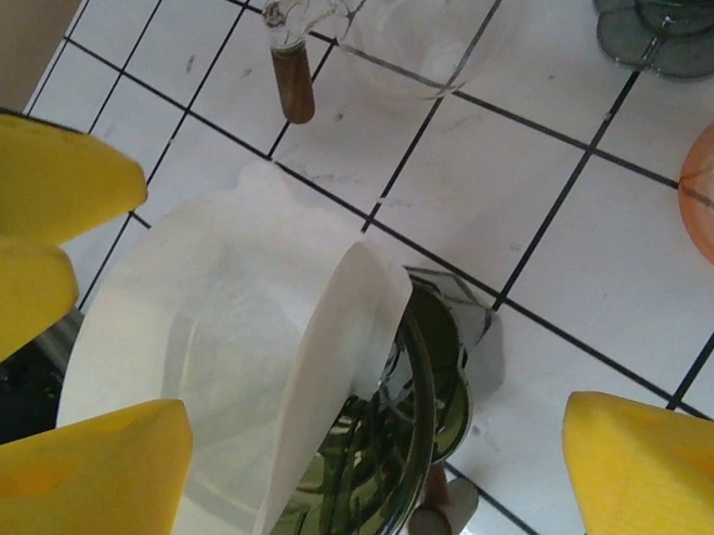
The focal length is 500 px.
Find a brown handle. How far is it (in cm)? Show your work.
Pixel: (292, 70)
Opposite edges: (278, 86), (311, 81)
Size in pixels = √((311 − 278)² + (86 − 81)²) = 33 px
Actual size ≈ 2.0 cm
Depth = focal length × actual size ÷ size in pixels = 500 × 2.0 ÷ 33 = 30.3 cm
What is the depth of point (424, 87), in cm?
33.3
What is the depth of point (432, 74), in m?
0.332
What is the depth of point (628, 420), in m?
0.076
